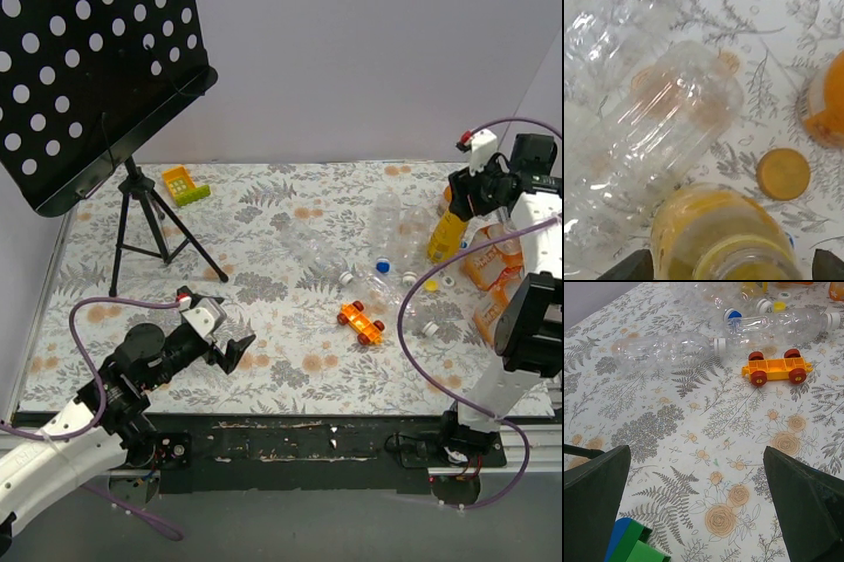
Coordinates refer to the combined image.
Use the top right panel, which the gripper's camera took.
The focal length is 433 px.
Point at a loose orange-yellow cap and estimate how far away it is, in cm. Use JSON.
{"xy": [782, 174], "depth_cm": 32.2}
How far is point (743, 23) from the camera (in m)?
0.33
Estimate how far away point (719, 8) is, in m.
0.32
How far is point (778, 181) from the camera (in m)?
0.32
